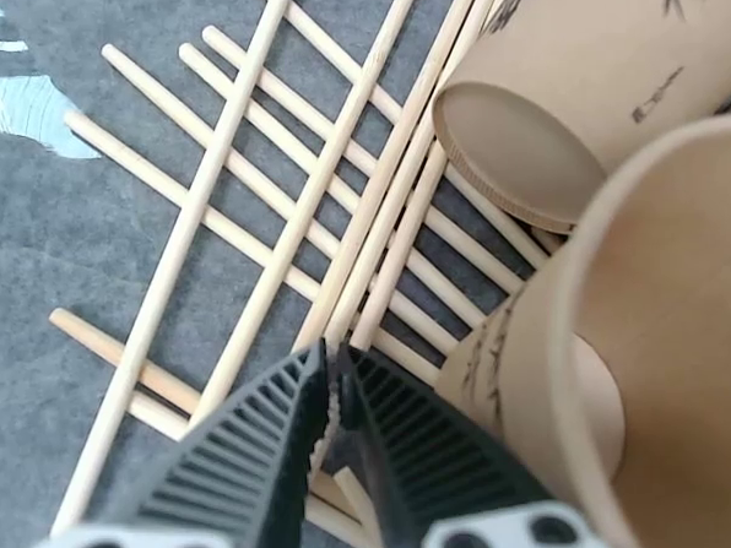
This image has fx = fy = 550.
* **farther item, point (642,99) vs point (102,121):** point (102,121)
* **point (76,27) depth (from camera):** 168 mm
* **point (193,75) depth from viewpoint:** 168 mm
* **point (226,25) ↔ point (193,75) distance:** 20 mm
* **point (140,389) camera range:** 145 mm
